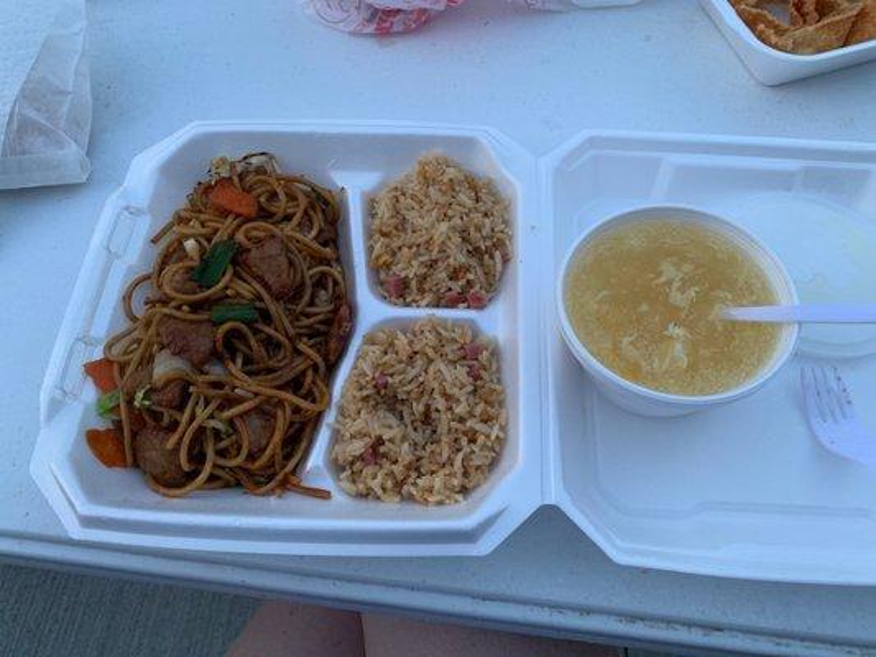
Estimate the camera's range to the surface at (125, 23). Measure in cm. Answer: 65.5cm.
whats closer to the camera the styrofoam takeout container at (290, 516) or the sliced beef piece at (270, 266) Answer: The styrofoam takeout container.
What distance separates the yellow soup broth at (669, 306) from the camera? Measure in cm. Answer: 43.9cm.
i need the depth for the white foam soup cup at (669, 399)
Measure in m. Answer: 0.413m.
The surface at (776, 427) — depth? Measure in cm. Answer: 45.2cm.
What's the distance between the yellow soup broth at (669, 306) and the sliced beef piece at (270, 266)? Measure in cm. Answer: 19.8cm.
